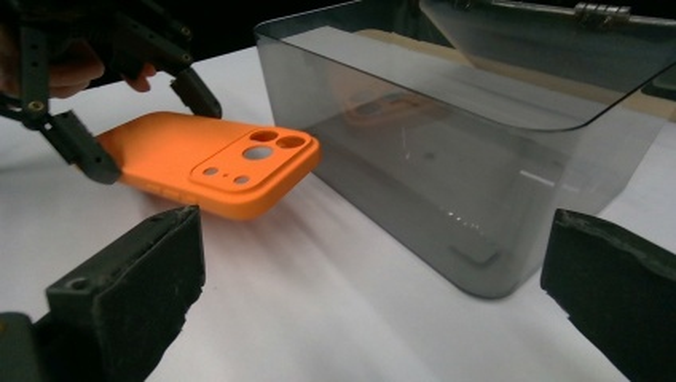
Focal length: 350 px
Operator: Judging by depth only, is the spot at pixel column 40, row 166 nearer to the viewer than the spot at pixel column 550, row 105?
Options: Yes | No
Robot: No
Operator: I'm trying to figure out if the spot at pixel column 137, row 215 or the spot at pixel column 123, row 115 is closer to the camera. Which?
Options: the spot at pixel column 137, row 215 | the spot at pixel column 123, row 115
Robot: the spot at pixel column 137, row 215
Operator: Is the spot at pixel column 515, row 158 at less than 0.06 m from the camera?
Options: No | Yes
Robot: No
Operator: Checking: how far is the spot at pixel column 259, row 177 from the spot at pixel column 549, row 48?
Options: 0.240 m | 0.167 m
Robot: 0.240 m
